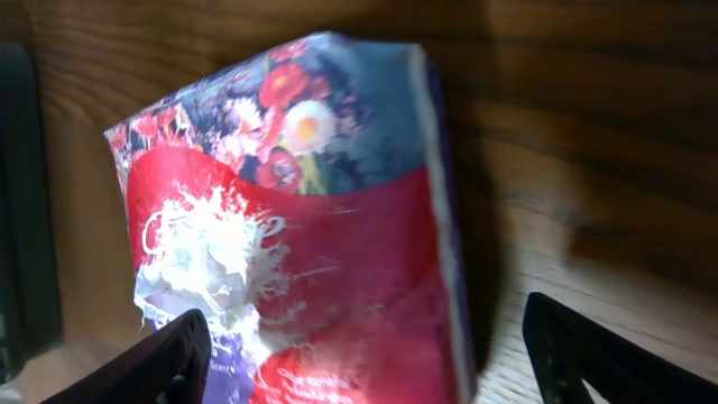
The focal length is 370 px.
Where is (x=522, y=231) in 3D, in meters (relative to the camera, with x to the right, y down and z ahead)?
(0.053, 0.010, 0.115)

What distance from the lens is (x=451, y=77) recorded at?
0.394 ft

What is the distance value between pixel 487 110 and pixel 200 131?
0.292ft

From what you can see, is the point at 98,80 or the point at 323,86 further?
the point at 98,80

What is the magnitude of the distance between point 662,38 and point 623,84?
0.012 m

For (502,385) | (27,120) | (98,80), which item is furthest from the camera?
(27,120)

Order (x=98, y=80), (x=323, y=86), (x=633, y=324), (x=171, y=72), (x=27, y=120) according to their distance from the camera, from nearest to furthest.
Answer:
(x=323, y=86) → (x=633, y=324) → (x=171, y=72) → (x=98, y=80) → (x=27, y=120)

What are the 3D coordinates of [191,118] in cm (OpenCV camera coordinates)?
(-5.0, -2.5, 11.1)

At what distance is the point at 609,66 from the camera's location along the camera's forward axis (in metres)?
0.097

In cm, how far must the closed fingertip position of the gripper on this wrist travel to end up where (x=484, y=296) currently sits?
5.4

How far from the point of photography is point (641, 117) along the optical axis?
0.310ft

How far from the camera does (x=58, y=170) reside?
32.8 centimetres

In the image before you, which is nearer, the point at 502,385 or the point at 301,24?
the point at 502,385

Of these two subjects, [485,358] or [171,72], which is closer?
[485,358]

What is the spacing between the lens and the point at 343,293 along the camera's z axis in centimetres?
8.8

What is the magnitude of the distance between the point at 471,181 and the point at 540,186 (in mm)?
21

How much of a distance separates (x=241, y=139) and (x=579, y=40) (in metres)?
0.096

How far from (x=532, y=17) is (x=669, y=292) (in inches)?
3.34

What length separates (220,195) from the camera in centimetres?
10.3

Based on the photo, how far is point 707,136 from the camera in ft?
0.289

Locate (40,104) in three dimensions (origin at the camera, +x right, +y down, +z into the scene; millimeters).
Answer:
(-287, -87, 329)

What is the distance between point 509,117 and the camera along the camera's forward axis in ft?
0.368

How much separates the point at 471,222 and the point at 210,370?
0.100 metres

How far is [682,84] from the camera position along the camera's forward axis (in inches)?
3.52

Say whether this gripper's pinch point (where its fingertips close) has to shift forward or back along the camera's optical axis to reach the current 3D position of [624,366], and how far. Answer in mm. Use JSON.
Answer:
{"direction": "back", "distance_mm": 34}

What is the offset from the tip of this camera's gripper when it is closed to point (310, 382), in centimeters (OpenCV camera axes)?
(-1.2, 1.3, 0.1)

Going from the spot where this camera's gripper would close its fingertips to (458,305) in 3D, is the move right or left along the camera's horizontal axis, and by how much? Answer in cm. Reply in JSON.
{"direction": "right", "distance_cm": 2.8}
